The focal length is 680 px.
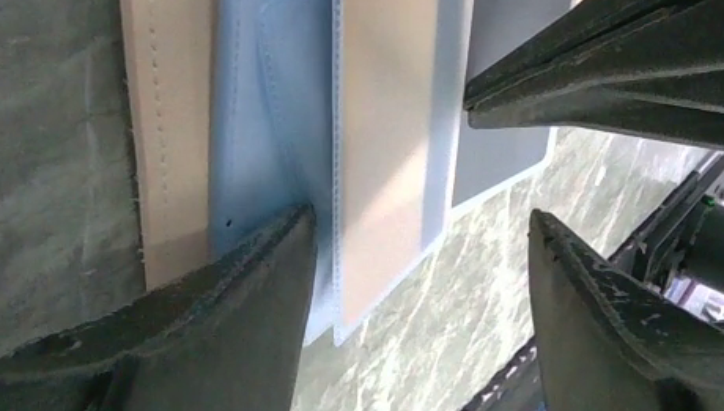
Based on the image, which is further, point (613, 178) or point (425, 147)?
point (613, 178)

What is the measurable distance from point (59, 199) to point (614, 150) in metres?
0.270

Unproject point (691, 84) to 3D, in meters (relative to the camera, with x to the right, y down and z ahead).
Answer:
(0.080, -0.029, 0.154)

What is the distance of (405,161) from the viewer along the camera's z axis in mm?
184

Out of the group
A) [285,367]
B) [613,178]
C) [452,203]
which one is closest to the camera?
[285,367]

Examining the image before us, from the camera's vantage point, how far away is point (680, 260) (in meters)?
0.485

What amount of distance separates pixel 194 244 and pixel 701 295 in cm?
47.8

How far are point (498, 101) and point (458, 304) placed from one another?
103 millimetres

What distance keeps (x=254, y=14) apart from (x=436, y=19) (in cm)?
6.1

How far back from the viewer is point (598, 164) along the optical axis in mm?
315

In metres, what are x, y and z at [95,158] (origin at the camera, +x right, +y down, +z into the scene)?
(-0.044, -0.008, 0.120)

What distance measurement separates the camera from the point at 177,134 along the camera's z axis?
12.5 centimetres

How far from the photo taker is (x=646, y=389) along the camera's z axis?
0.061 metres

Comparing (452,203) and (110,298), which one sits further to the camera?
(452,203)

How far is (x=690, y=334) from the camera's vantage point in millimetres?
78

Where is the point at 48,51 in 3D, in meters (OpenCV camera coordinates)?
(-0.046, -0.023, 0.106)

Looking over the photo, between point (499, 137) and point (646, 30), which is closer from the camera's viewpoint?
point (646, 30)

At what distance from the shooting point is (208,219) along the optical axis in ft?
0.455

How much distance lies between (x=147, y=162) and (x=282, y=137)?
0.028 metres

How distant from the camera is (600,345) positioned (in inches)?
3.08

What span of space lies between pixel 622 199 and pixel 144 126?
307 millimetres

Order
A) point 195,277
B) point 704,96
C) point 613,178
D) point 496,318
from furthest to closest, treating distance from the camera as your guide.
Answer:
point 613,178 > point 496,318 > point 704,96 > point 195,277

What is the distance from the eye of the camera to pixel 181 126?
0.126 m
